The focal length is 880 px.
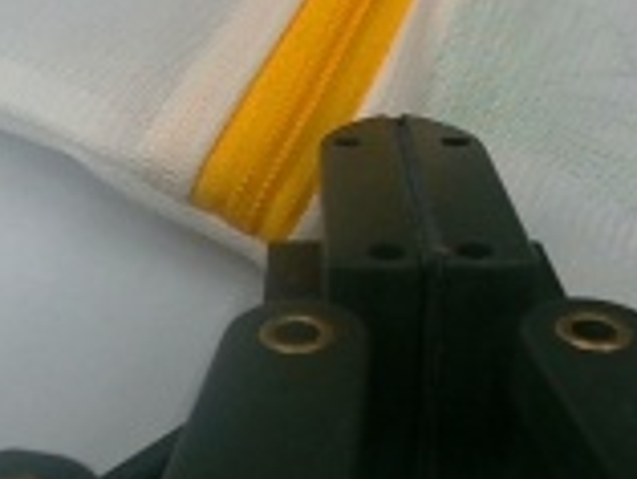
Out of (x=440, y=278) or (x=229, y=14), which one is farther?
(x=229, y=14)

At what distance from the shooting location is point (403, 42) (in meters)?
0.120

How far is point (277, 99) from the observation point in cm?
11.4

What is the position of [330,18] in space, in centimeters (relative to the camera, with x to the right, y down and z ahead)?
(0.2, -3.0, 11.9)

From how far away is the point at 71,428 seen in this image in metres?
0.100

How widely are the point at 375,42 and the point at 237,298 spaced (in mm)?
40

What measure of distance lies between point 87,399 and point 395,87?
0.055 m

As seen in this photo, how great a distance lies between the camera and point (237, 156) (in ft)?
0.360

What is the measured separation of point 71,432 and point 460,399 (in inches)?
1.84

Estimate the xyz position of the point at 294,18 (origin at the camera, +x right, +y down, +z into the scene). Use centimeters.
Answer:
(-0.3, -3.0, 11.9)

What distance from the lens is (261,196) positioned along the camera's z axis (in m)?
0.107

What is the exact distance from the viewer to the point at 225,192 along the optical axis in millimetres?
108

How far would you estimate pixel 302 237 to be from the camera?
9.8cm

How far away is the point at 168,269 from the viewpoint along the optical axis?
10.8 centimetres

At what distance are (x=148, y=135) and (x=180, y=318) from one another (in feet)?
0.078

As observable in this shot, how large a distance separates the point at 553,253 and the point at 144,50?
2.37 inches

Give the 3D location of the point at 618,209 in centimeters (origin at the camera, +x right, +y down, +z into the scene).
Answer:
(3.7, -0.4, 10.8)

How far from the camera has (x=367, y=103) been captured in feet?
0.378

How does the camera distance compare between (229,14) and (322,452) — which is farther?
(229,14)

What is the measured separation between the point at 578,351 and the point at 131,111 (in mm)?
69
